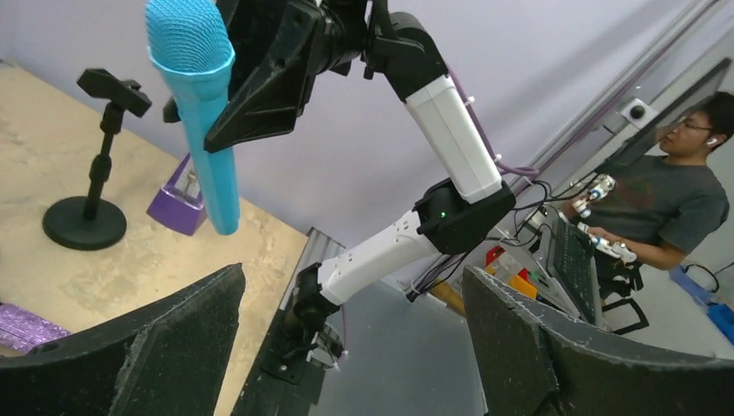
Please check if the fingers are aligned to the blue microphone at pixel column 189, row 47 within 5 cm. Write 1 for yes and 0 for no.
0
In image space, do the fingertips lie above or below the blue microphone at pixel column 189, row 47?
below
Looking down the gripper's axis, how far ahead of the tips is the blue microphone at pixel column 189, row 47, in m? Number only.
0.130
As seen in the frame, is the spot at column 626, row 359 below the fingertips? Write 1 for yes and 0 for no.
1
